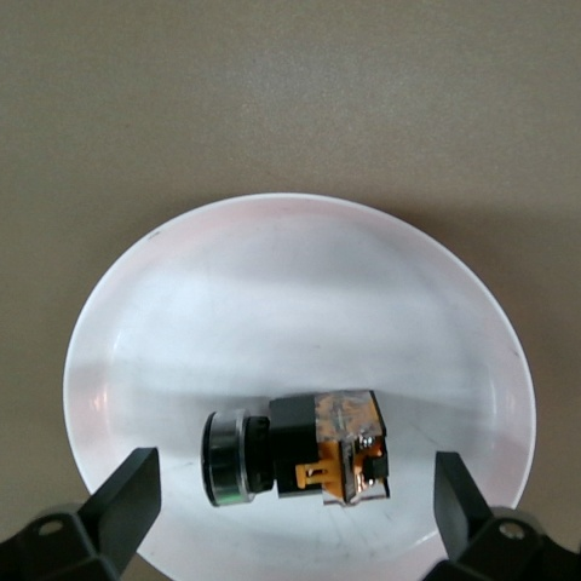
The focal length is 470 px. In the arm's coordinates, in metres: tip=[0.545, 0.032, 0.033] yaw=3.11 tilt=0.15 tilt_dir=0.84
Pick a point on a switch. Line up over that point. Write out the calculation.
Switch: pixel (293, 459)
Where the gripper would land: (301, 461)
Offset right in the image ~ -0.003 m
Offset up in the image ~ 0.001 m
Image right, in the arm's axes = (cos(yaw), sin(yaw)) = (cos(3.11), sin(3.11)) = (-1.000, 0.032)
Image up, in the arm's axes = (-sin(yaw), cos(yaw)) = (-0.032, -1.000)
Move = offset right * image right + offset up * image up = -0.003 * (-1.000, 0.032) + 0.001 * (-0.032, -1.000) = (0.003, -0.001) m
Goal = tip + move = (0.545, 0.032) + (0.003, -0.001) = (0.548, 0.031) m
Length of the move = sqrt(0.003**2 + (-0.001)**2) = 0.003 m
Lined up before the move (within 0.02 m)? 0.003 < 0.02, so yes
